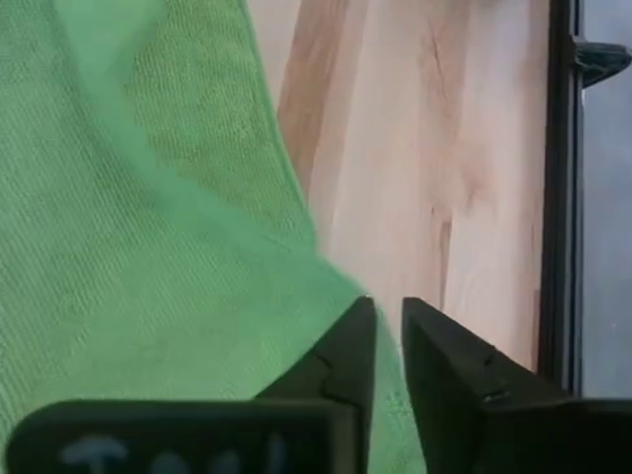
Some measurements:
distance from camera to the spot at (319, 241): 231 millimetres.
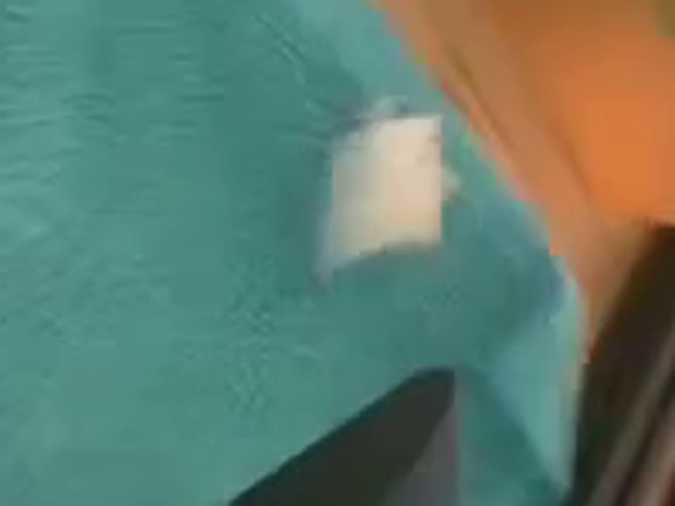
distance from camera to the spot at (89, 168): 176 millimetres.
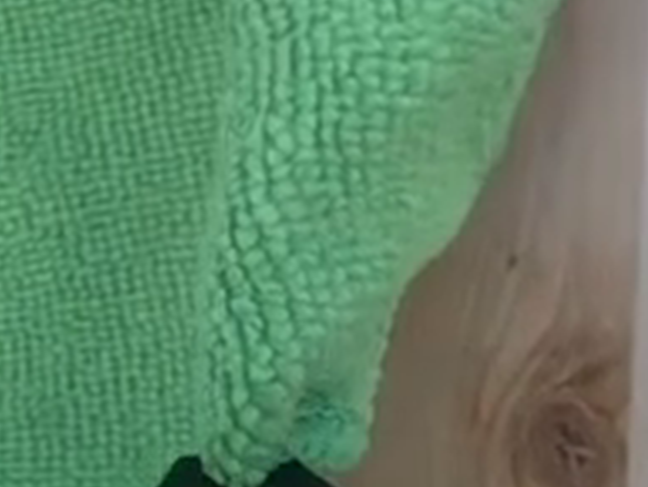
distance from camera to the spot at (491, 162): 141 millimetres.
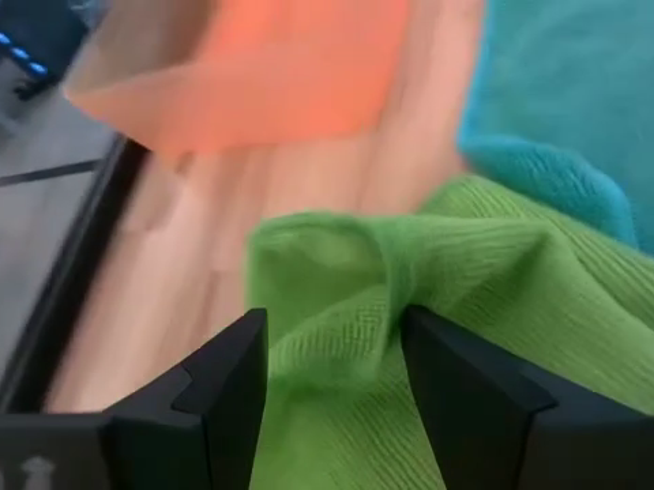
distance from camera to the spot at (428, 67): 221 millimetres.
